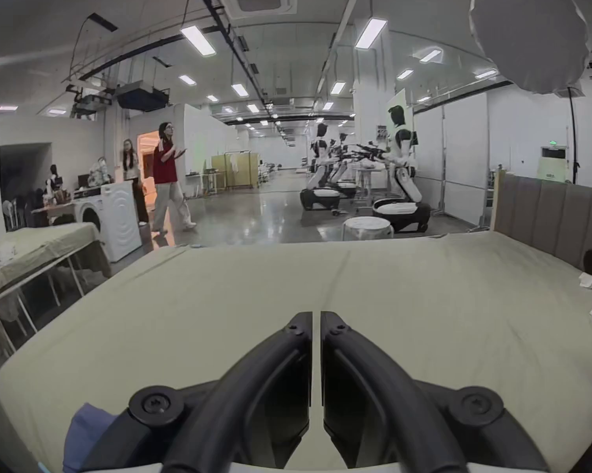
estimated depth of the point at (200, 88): 6976 millimeters.
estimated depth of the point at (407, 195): 2522 millimeters.
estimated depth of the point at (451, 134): 2508 millimeters.
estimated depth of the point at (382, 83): 4808 millimeters.
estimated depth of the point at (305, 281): 743 millimeters.
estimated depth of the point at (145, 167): 6355 millimeters.
